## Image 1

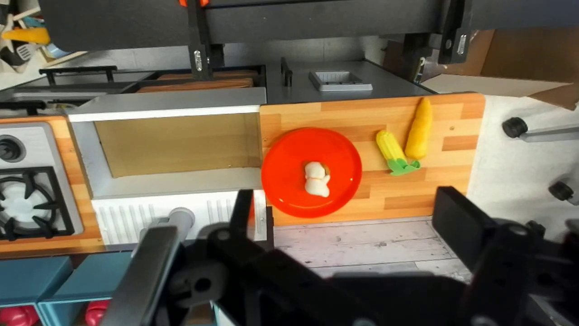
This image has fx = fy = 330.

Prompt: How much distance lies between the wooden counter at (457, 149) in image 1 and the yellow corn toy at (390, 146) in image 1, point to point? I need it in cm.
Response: 14

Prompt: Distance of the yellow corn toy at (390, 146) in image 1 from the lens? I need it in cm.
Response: 57

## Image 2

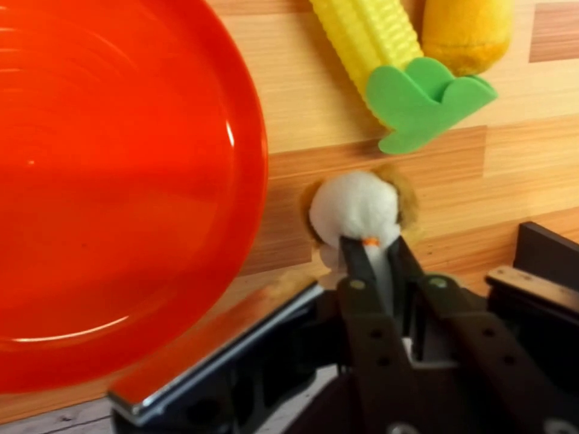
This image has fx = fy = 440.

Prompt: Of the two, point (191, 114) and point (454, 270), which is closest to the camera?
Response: point (191, 114)

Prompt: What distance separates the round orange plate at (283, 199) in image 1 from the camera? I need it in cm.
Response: 64

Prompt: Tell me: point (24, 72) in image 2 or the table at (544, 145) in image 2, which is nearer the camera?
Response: point (24, 72) in image 2

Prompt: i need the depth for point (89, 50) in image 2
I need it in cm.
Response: 17

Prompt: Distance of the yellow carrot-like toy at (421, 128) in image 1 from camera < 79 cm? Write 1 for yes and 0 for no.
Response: 1

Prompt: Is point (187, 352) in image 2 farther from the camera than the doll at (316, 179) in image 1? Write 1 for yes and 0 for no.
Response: 0

